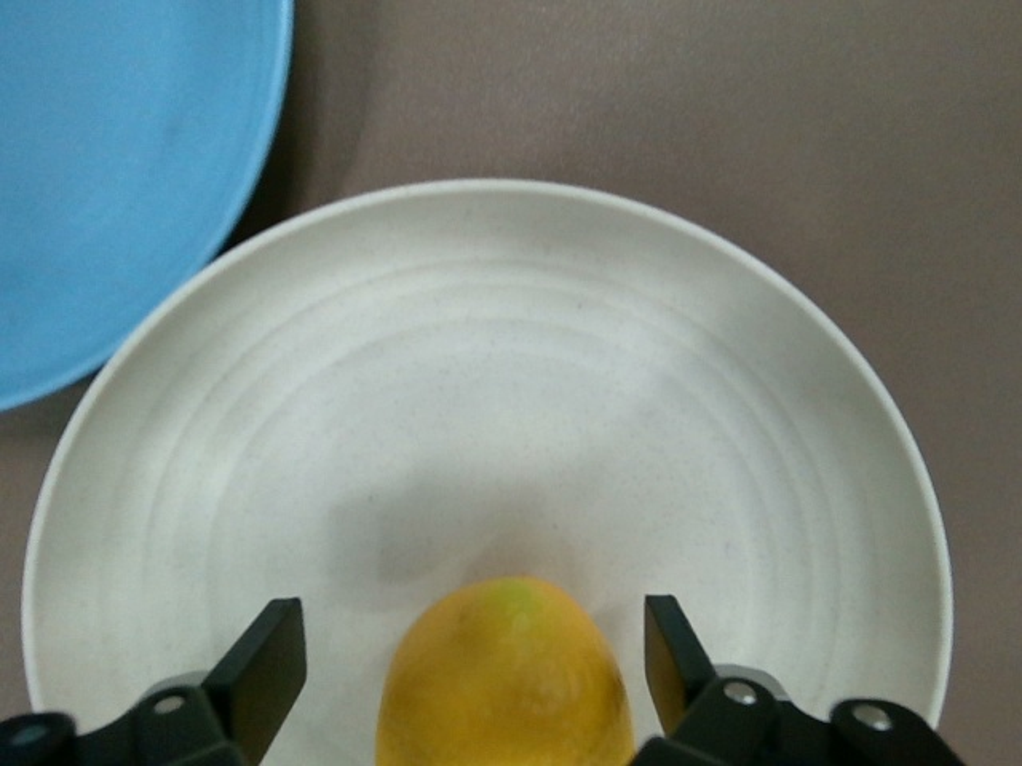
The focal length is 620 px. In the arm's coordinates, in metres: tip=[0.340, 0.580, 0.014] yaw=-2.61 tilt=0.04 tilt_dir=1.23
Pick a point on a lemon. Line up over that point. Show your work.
Lemon: at (503, 679)
Spot straight below the gripper: (474, 610)
Error right in the image ≈ 0.009 m
Error up in the image ≈ 0.004 m
Image right, in the arm's axes = (cos(yaw), sin(yaw)) = (cos(-2.61), sin(-2.61)) = (-0.862, -0.507)
Image up, in the arm's axes = (-sin(yaw), cos(yaw)) = (0.507, -0.862)
Move = error right × image right + error up × image up = 0.009 × (-0.862, -0.507) + 0.004 × (0.507, -0.862) = (-0.006, -0.008) m
New position = tip + move = (0.340, 0.580) + (-0.006, -0.008) = (0.334, 0.572) m
Distance to move = √((-0.006)² + (-0.008)²) = 0.010 m
Lined up already (within 0.02 m)? 0.010 < 0.02, so yes
